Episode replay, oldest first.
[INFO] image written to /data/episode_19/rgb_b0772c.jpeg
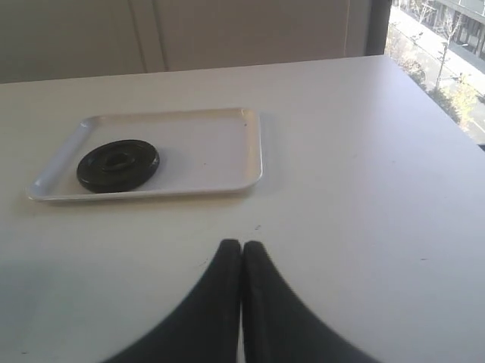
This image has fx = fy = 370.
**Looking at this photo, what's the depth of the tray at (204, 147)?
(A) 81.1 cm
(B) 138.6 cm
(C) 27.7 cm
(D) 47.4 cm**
D

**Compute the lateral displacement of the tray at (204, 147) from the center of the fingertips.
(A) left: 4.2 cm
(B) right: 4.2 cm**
A

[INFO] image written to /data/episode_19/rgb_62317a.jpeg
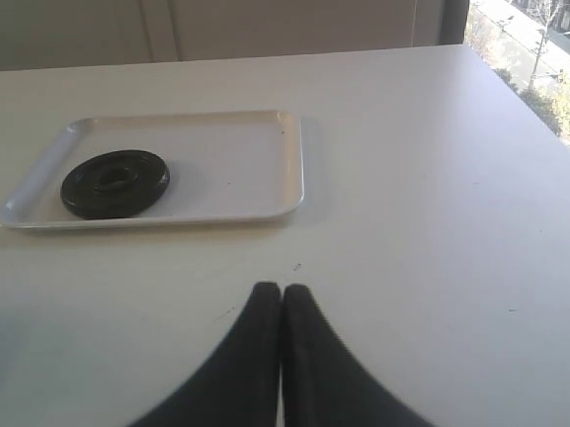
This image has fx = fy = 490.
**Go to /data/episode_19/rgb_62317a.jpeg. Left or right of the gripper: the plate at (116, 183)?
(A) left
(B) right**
A

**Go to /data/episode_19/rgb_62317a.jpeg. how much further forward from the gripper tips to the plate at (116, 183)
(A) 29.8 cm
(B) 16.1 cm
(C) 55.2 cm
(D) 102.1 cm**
A

